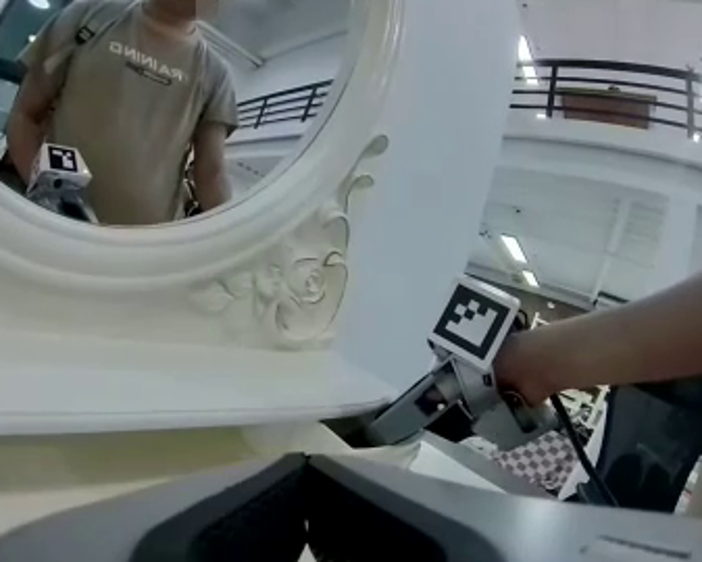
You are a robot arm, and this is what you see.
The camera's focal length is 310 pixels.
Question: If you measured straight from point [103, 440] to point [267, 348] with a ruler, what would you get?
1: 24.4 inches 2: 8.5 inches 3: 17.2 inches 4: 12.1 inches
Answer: 2

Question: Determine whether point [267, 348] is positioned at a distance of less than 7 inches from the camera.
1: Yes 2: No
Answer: 2

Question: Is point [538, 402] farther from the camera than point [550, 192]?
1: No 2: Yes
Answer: 1

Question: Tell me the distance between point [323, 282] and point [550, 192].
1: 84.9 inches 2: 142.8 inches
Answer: 2

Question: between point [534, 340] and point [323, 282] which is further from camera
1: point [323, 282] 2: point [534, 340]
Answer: 1

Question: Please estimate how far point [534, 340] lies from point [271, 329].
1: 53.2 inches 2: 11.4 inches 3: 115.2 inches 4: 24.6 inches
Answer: 2

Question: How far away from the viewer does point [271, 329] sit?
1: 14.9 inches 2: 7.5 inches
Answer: 1

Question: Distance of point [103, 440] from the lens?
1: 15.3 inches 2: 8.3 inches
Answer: 2

